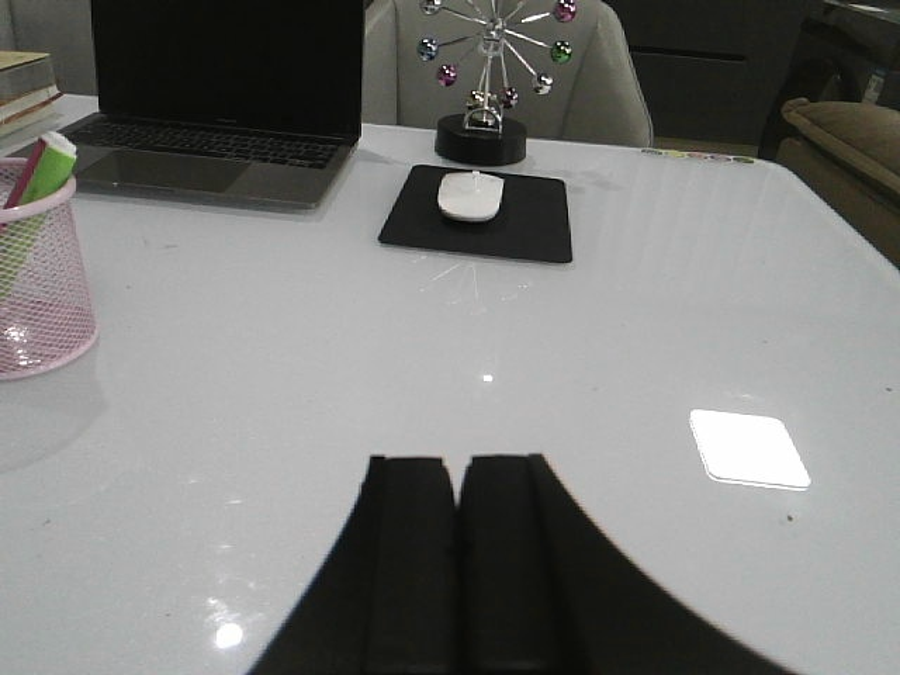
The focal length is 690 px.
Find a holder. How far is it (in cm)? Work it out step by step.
Location: (48, 326)
Edge pixels: (48, 197), (48, 369)
Size in the image = 369 − 197 = 172 px
Real size ≈ 9.9 cm
Distance from the camera = focal length × real size / size in the image = 690 × 9.9 / 172 = 39.7 cm
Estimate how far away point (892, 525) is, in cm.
34.5
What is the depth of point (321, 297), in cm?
49.6
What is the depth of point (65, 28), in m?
1.118
